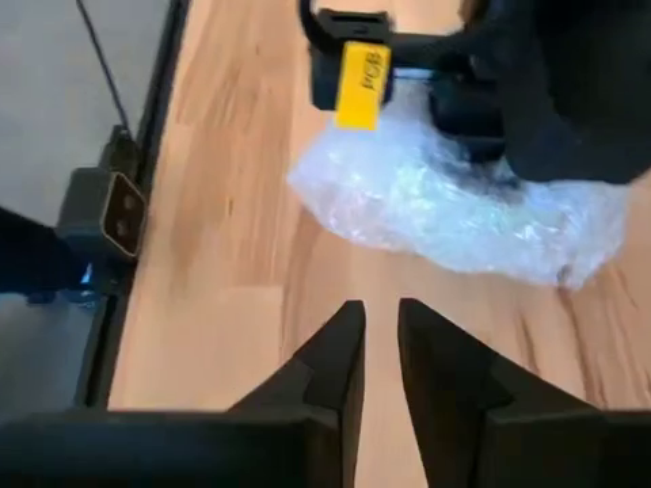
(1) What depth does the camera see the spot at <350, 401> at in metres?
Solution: 0.062 m
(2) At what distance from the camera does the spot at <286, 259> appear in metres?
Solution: 0.291 m
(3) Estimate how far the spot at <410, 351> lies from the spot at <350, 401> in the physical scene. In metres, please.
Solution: 0.032 m
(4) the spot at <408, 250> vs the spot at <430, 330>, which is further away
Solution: The spot at <408, 250>
